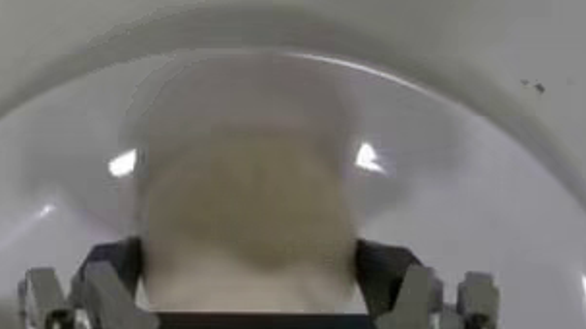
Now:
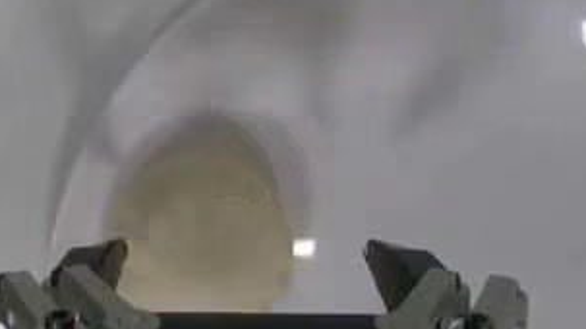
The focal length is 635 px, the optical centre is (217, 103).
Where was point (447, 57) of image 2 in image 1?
hidden
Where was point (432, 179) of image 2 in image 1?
out of view
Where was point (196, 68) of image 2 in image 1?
out of view
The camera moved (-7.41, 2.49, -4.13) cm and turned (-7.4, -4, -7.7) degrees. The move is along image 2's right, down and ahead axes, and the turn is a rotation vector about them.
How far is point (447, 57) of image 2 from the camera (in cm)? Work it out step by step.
Match in image 1: hidden, so can't triangulate
Depth ≈ 28.1 cm
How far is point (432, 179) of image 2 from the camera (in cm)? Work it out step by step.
Match in image 1: out of view, so can't triangulate
Depth ≈ 28.8 cm
